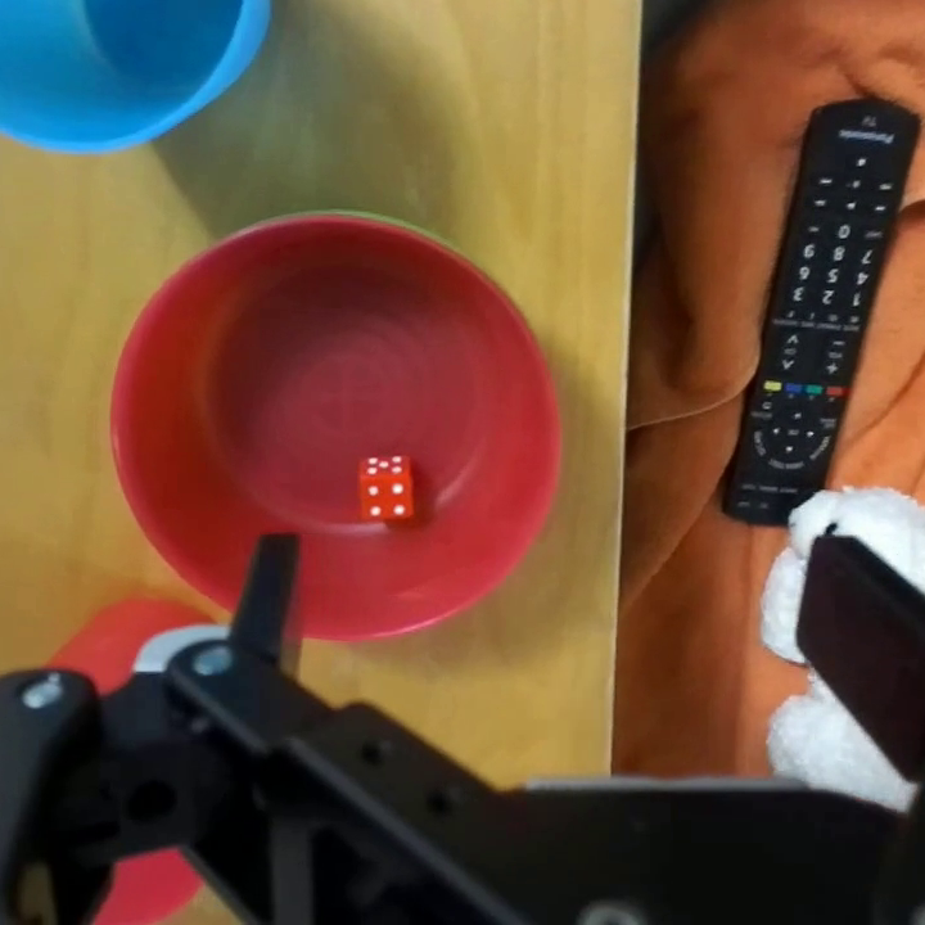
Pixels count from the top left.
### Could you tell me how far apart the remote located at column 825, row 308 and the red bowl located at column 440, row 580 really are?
Roughly 29.9 centimeters

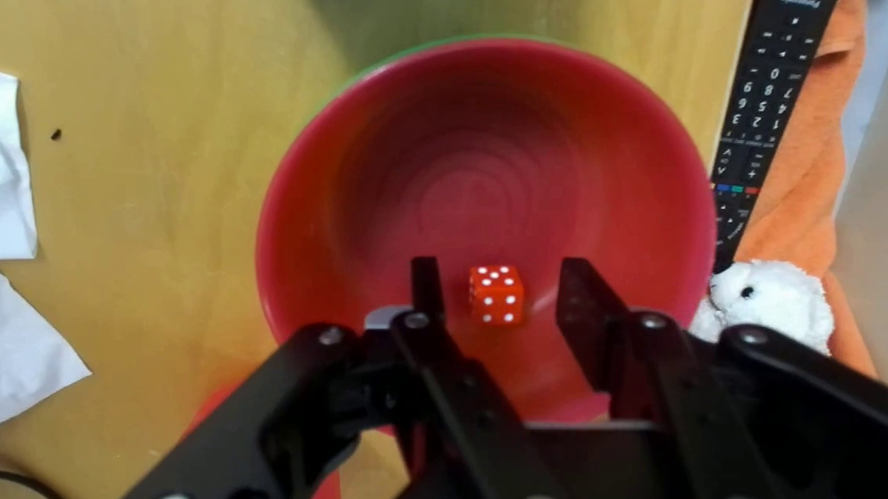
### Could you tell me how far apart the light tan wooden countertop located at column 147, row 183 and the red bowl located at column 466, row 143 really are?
Roughly 10.8 centimeters

